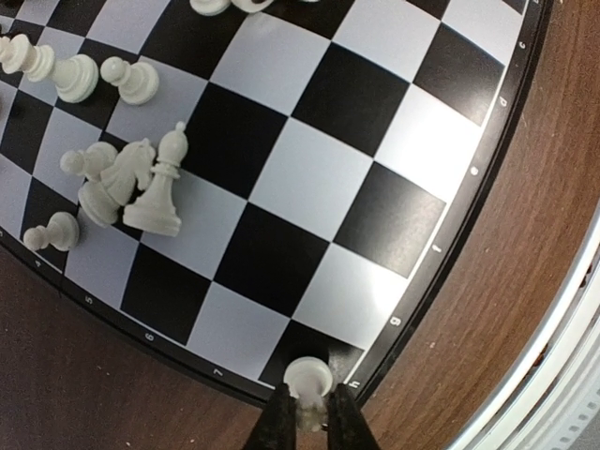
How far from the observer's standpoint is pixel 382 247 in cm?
10.8

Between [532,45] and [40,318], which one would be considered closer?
[532,45]

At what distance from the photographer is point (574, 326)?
0.14 meters

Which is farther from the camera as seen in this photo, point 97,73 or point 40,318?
point 40,318

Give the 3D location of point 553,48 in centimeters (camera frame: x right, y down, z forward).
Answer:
(12.7, -9.6, 11.0)

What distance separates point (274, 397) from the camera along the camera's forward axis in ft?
0.27

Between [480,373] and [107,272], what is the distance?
0.18 meters

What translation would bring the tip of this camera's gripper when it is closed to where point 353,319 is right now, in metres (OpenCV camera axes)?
(0.015, -0.022, 0.019)

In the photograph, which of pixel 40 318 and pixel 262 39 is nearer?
pixel 262 39

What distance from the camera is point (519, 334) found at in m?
0.14

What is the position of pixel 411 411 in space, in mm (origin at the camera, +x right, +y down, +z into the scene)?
(53, 91, 140)

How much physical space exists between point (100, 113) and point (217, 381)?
0.379 feet

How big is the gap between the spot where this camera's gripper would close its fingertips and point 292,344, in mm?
24

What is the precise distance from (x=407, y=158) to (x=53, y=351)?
0.669 feet

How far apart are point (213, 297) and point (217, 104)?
68 mm

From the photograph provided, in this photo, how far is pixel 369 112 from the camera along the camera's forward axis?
0.10 metres

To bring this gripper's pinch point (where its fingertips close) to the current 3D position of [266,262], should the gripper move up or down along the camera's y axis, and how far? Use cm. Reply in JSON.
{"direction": "up", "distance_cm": 4.3}

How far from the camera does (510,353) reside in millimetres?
137

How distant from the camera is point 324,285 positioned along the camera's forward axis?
0.11 m

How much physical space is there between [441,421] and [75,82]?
9.13 inches

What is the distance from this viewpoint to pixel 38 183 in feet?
0.33

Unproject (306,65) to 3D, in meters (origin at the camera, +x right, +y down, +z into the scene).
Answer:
(-0.001, -0.057, 0.097)

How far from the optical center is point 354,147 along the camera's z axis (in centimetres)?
10.2

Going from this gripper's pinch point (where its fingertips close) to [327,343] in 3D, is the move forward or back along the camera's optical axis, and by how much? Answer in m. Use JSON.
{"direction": "forward", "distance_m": 0.020}

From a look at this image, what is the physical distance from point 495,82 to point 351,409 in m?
0.12
